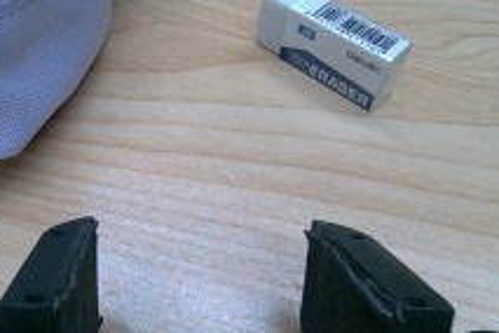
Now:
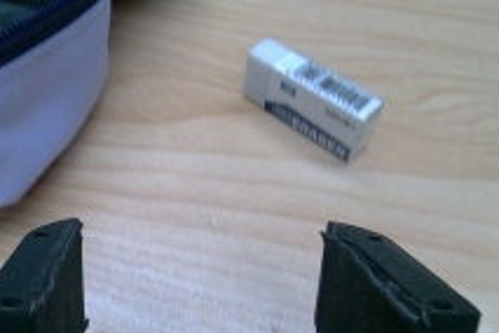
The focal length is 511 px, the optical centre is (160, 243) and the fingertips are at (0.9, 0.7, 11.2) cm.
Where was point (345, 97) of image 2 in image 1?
[370, 38]
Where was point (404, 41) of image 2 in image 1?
out of view
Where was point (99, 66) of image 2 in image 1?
[102, 11]
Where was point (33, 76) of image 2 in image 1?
[33, 13]
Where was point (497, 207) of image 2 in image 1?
out of view
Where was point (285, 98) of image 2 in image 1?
[303, 42]
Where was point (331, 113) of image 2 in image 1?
[354, 56]
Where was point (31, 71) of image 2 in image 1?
[31, 7]
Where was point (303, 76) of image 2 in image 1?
[324, 16]
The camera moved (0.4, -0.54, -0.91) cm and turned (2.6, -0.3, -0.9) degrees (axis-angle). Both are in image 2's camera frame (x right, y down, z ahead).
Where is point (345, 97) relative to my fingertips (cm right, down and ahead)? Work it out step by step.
In image 1: (370, 38)
Lens distortion: small
Without the rotation = (370, 38) rotated by (-2.6, 0.3, 0.9) degrees = (373, 67)
Shift in y = 67 - 97 = -30 px
Pixels from centre = 67 - 243 = -176 px
Depth = (focal length · move down - pixels from centre · move ahead) / shift = (511 · (-0.54) - (-176) · (-0.91)) / (-30) = (-275.94 - 160.16) / (-30) = -436.1 / (-30) = 14.5 cm
Right of the camera = (x - centre x) · depth / focal length = (345 - 160) · 14.5 / 511 = 5.2 cm
Down from the camera = (y - centre y) · depth / focal length = (97 - 243) · 14.5 / 511 = -4.1 cm
Offset = (right, down, depth) - fingertips = (5.2, -4.1, 14.5) - (0.9, 0.7, 11.2) = (4.3, -4.8, 3.3) cm
If I closed now, would that point be between the fingertips? no
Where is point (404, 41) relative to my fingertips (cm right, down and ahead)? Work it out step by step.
In image 1: out of view, so can't triangulate
Depth ≈ 18.7 cm
Right of the camera = (x - centre x) · depth / focal length = (404 - 160) · 18.7 / 511 = 8.9 cm
Down from the camera = (y - centre y) · depth / focal length = (41 - 243) · 18.7 / 511 = -7.4 cm
Offset = (right, down, depth) - fingertips = (8.9, -7.4, 18.7) - (0.9, 0.7, 11.2) = (8.0, -8.1, 7.5) cm
If I closed now, would that point be between the fingertips? no
